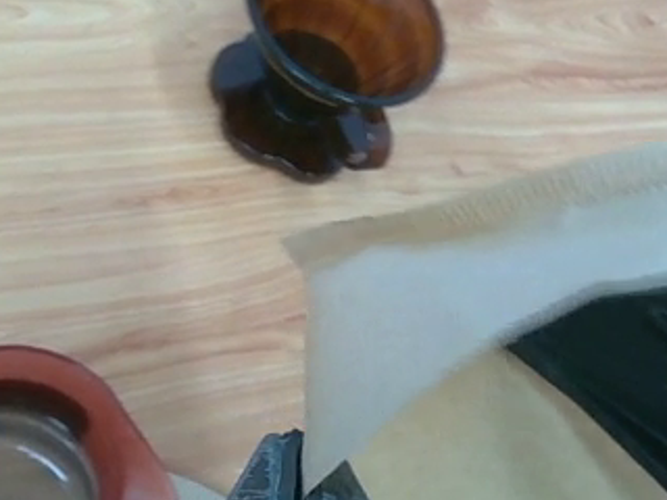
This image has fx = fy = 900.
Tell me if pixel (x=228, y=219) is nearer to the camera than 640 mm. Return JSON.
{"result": true}
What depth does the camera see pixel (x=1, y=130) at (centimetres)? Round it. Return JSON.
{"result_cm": 44}
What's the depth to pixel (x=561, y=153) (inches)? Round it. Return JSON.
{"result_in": 23}
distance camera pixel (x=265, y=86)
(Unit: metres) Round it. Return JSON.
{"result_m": 0.48}
